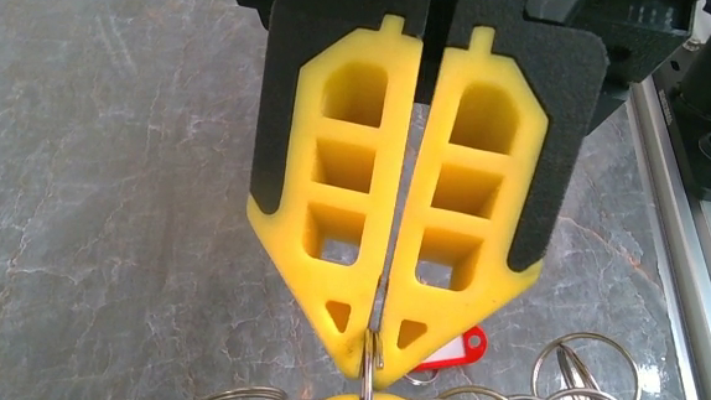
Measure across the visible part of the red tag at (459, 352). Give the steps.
Physical span ≈ 3.2 cm
Edge pixels: (432, 370), (486, 336)
Span in the image = √((486 − 432)² + (370 − 336)²) = 64 px
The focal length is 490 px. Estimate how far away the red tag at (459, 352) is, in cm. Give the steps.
Depth = focal length × physical span ÷ span in the image = 490 × 3.2 ÷ 64 = 24.5 cm
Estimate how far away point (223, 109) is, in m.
0.38
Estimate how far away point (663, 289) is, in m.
0.29
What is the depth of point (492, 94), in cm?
8.4
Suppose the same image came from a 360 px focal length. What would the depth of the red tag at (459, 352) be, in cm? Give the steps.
Depth = focal length × physical span ÷ span in the image = 360 × 3.2 ÷ 64 = 18.0 cm
